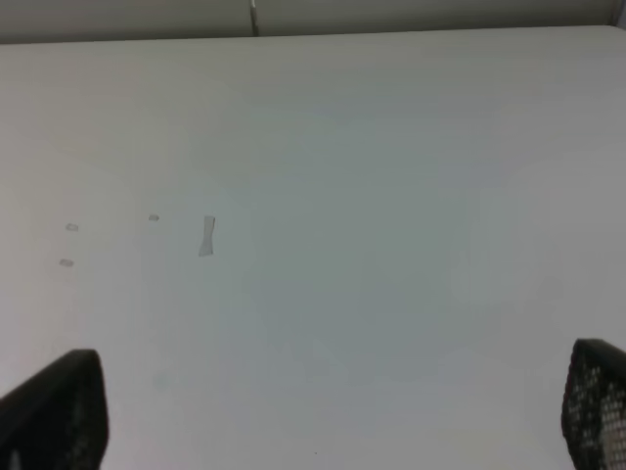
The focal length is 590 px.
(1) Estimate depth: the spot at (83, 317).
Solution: I'd estimate 40.9 cm.
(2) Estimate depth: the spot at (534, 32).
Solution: I'd estimate 62.7 cm.
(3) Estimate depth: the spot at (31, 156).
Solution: I'd estimate 52.1 cm.
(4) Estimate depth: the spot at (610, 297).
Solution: I'd estimate 40.8 cm.
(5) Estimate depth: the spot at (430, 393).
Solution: I'd estimate 36.5 cm.
